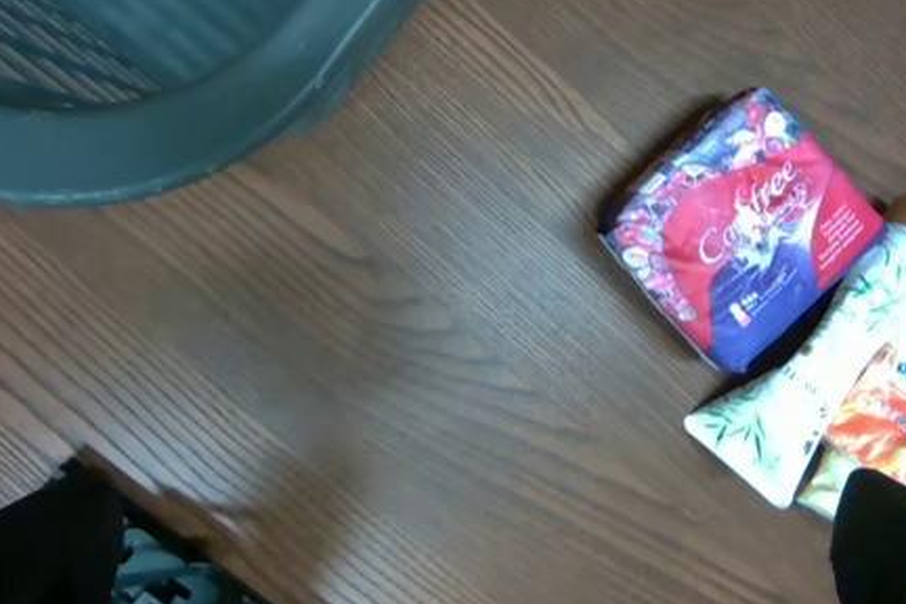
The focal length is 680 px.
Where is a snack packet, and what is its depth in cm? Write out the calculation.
Position in the image: (745, 223)
Edges: (659, 306), (822, 152)
Span in the image = sqrt((822 - 659)^2 + (306 - 152)^2) = 224 px
Real span: about 13.0 cm
Depth = focal length * real span / span in the image = 680 * 13.0 / 224 = 39.5 cm
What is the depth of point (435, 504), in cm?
42.9
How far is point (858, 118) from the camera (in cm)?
45.3
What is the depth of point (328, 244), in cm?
41.6
